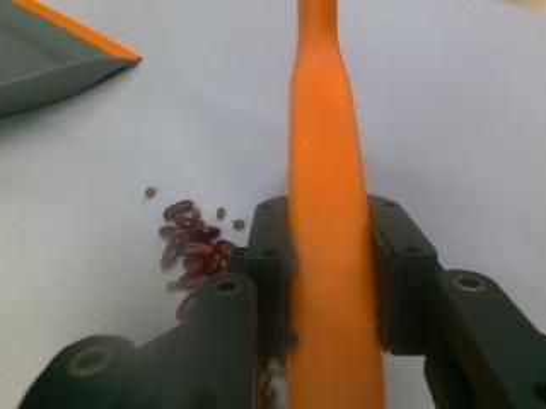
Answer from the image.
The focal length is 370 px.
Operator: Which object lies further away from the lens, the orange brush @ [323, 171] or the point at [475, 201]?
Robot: The point at [475, 201]
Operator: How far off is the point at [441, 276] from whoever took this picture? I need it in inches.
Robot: Roughly 2.7 in
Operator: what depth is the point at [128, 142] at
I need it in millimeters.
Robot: Roughly 226 mm
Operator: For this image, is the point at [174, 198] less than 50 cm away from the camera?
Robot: Yes
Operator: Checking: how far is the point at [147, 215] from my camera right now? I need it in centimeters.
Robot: Roughly 19.5 cm
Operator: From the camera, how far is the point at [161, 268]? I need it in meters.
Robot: Roughly 0.177 m
